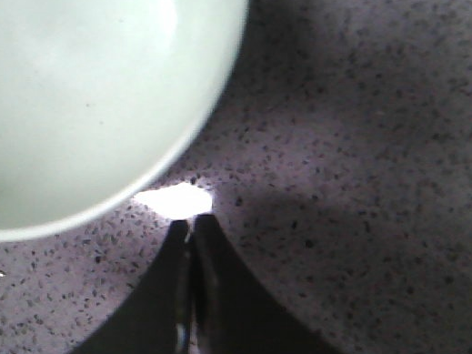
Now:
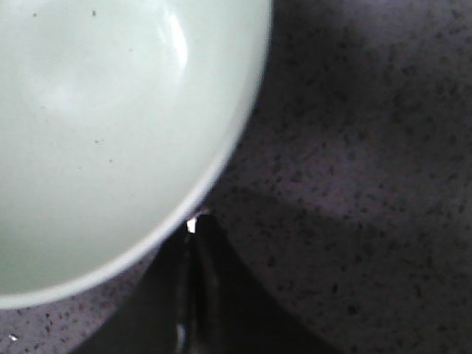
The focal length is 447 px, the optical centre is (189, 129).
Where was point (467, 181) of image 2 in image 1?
[409, 129]
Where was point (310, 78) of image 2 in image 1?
[276, 38]
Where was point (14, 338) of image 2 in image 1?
[1, 275]
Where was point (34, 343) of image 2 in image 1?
[20, 278]
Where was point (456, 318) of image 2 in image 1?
[397, 248]
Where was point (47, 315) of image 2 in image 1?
[33, 252]
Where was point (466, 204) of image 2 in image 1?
[407, 148]
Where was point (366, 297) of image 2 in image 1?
[320, 230]
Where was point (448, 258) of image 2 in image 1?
[391, 196]
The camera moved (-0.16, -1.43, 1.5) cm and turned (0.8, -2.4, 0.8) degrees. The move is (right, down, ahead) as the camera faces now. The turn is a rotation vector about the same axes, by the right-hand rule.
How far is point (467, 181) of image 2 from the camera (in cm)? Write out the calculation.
Same point in image 1: (409, 129)
Lens distortion: small
Corrected for the turn = (409, 129) rotated by (-0.8, 2.4, -0.8) degrees = (433, 132)
Disparity in y = 132 - 181 = -49 px
Pixels from centre = 132 - 129 = 3 px
Depth = (focal length * move down - pixels from centre * move ahead) / disparity = (447 * (-1.43) - 3 * 1.5) / (-49) = (-639.21 - 4.5) / (-49) = -643.71 / (-49) = 13.1 cm
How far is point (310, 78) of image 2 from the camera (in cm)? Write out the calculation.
Same point in image 1: (276, 38)
Lens distortion: small
Corrected for the turn = (276, 38) rotated by (-0.8, 2.4, -0.8) degrees = (294, 42)
Disparity in y = 42 - 78 = -36 px
Pixels from centre = 42 - 129 = -87 px
Depth = (focal length * move down - pixels from centre * move ahead) / disparity = (447 * (-1.43) - (-87) * 1.5) / (-36) = (-639.21 - (-130.5)) / (-36) = -508.71 / (-36) = 14.1 cm
